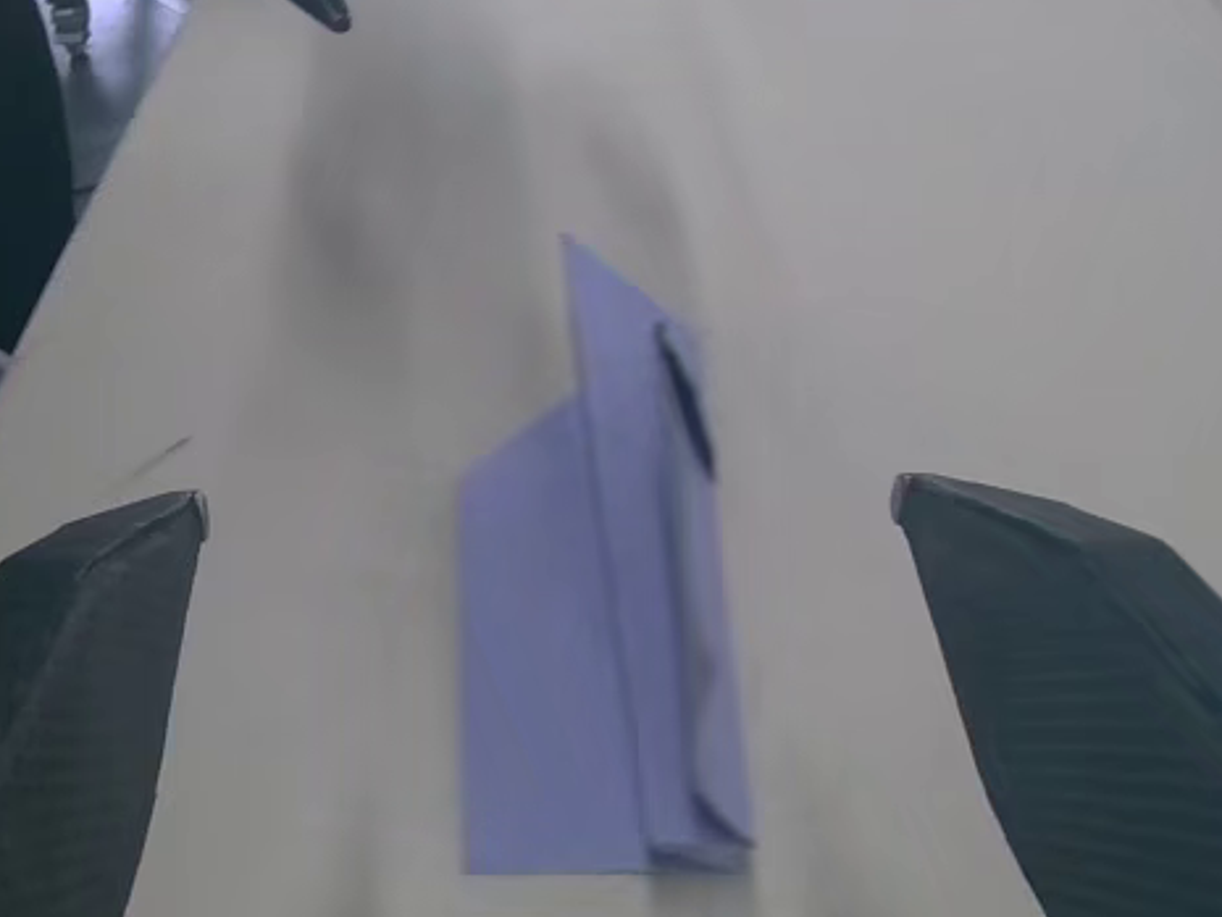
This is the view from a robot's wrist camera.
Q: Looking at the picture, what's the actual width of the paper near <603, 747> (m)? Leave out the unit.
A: 0.050
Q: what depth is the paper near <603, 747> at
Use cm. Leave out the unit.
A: 17.8
